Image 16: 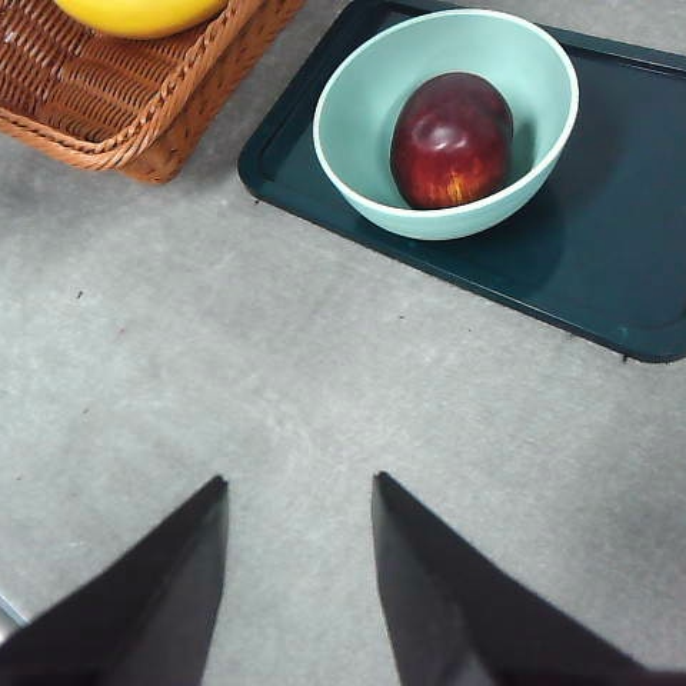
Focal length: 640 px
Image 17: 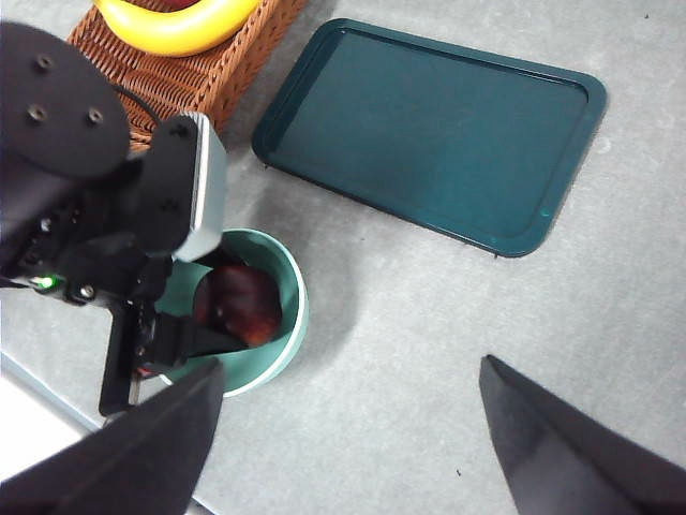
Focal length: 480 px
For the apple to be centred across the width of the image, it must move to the right.
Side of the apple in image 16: right.
